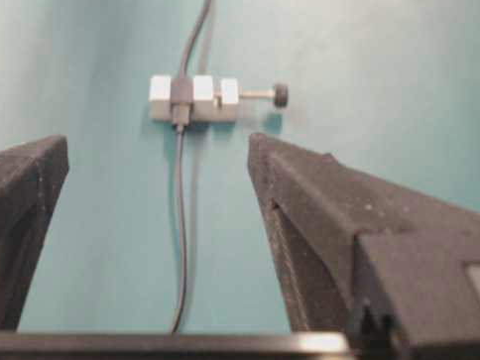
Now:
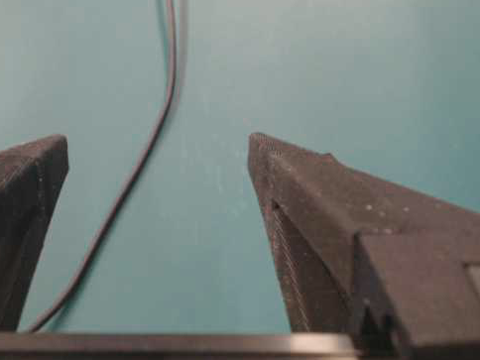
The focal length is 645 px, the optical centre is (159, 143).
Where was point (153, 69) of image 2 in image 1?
[166, 281]
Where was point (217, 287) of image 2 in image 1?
out of view
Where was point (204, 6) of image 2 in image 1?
[212, 219]
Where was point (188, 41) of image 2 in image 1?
[198, 253]
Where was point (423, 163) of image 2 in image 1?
out of view
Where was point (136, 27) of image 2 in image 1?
[151, 238]
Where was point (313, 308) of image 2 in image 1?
on the gripper
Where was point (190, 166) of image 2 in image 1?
out of view
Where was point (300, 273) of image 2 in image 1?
on the gripper
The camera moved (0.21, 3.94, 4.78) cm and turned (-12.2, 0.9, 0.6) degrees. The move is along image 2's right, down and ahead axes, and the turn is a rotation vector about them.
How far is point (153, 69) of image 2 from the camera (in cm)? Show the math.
In image 1: (166, 281)
Lens distortion: small
Corrected for the turn = (166, 281) rotated by (12.2, -0.9, -0.6) degrees = (156, 142)
Shift in y = 142 − 69 = 73 px
Pixels from centre = 142 − 143 = -1 px
Depth = (focal length × move down − pixels from centre × move ahead) ÷ shift = (645 × 3.94 − (-1) × 4.78) ÷ 73 = (2541.3 − (-4.78)) ÷ 73 = 2546.08 ÷ 73 = 34.9 cm
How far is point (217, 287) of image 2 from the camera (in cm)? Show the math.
In image 1: out of view, so can't triangulate
Depth by eye ≈ 27.9 cm
